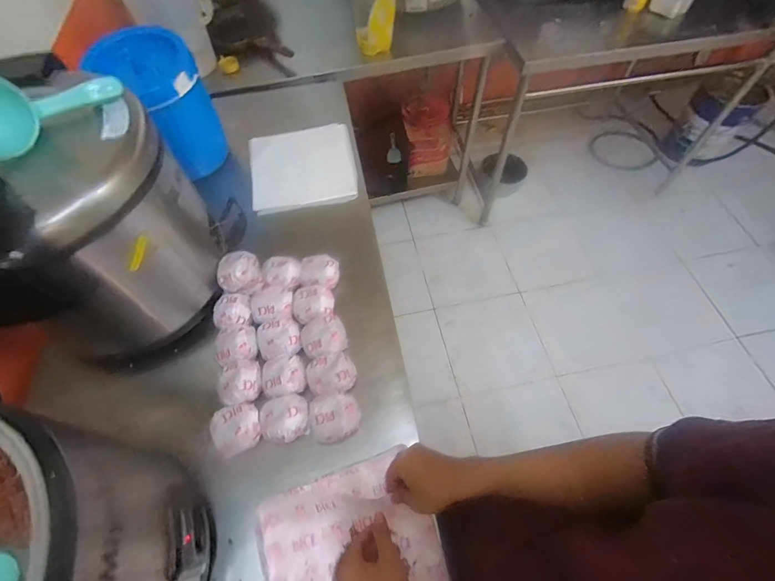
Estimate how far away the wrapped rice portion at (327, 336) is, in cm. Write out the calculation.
Opposite edges: (300, 342), (346, 331)
Real span ~ 8.5 cm
Span in pixels = sqrt((346 - 300)**2 + (342 - 331)**2) = 47 px
Focal length ~ 380 px
Distance from the camera = focal length * real span / span in pixels = 380 * 8.5 / 47 = 68.7 cm
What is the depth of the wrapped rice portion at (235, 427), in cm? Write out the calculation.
Opposite edges: (235, 405), (235, 455)
Real span ~ 8.4 cm
Span in pixels = 455 - 405 = 50 px
Distance from the camera = focal length * real span / span in pixels = 380 * 8.4 / 50 = 63.8 cm
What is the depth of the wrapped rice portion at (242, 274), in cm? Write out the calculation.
Opposite edges: (216, 271), (261, 271)
Real span ~ 8.7 cm
Span in pixels = 261 - 216 = 45 px
Distance from the camera = focal length * real span / span in pixels = 380 * 8.7 / 45 = 73.5 cm
